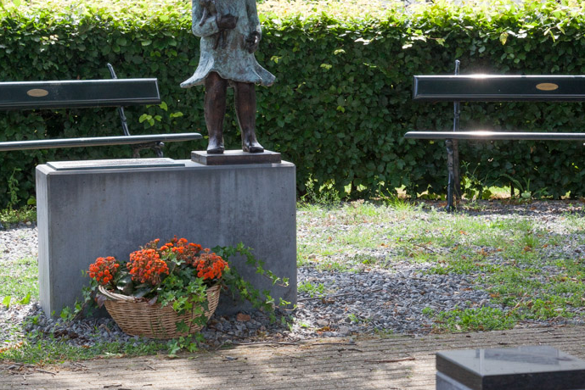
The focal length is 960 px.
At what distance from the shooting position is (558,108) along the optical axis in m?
9.80

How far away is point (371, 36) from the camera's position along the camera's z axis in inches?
379

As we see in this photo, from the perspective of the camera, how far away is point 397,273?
6586mm

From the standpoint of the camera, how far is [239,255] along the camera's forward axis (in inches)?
220

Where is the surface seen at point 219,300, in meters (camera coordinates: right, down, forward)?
(-0.42, 0.61, 5.56)

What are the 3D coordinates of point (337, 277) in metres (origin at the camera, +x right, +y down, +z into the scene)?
(0.30, 0.56, 6.49)

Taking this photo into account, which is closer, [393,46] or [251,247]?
[251,247]

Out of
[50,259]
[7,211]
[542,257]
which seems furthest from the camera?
[7,211]

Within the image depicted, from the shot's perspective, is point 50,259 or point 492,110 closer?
point 50,259

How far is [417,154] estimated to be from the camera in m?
9.87

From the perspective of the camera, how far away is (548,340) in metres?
5.09

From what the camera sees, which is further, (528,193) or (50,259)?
(528,193)

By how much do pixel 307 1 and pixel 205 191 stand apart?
17.0ft

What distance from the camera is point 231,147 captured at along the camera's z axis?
31.5 ft

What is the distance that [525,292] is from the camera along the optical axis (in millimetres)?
6053

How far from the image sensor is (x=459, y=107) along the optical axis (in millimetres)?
9811

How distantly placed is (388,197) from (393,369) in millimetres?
5365

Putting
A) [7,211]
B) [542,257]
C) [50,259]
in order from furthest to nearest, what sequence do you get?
[7,211] → [542,257] → [50,259]

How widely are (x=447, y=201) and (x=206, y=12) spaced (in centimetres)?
456

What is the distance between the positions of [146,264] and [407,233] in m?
3.49

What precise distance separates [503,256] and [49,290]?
3419 millimetres

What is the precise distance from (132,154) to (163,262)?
4.43 meters

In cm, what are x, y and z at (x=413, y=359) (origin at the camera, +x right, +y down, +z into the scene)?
(60, 82, 480)
